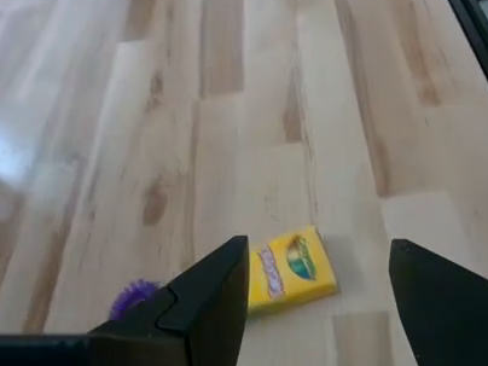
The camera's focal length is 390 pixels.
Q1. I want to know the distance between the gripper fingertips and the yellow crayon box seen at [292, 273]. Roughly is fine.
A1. ~12 cm

